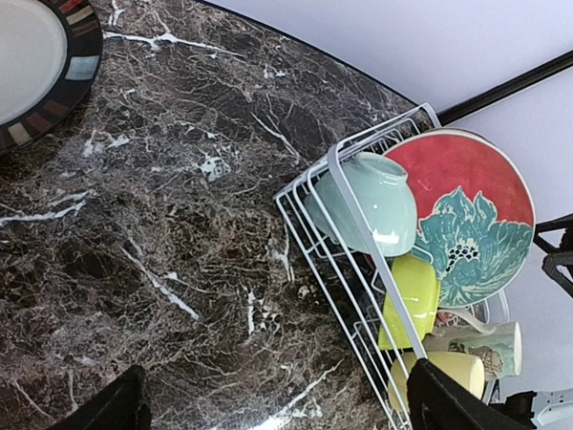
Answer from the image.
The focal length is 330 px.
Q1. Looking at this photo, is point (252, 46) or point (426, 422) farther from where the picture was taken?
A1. point (252, 46)

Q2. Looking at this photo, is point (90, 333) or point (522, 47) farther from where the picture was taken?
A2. point (522, 47)

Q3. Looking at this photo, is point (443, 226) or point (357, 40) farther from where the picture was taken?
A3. point (357, 40)

